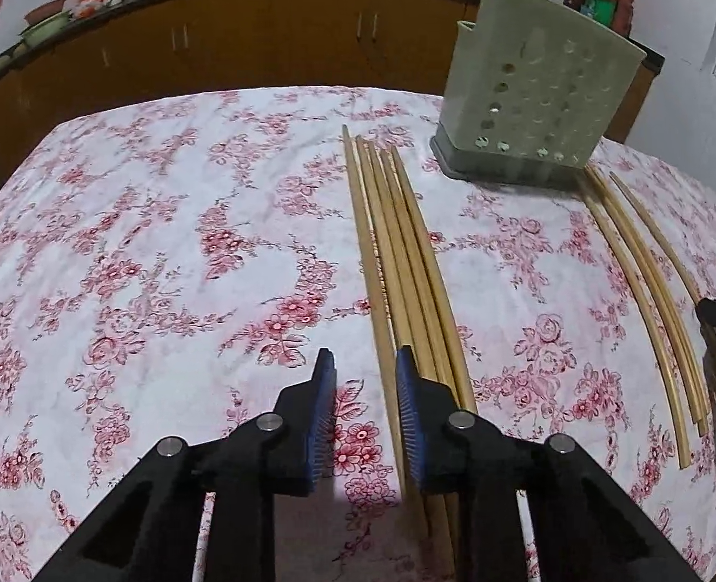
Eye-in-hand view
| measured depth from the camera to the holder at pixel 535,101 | 17.0 cm |
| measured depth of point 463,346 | 14.6 cm |
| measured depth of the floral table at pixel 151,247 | 16.3 cm |
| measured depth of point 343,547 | 9.4 cm |
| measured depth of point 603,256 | 19.2 cm |
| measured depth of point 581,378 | 13.7 cm |
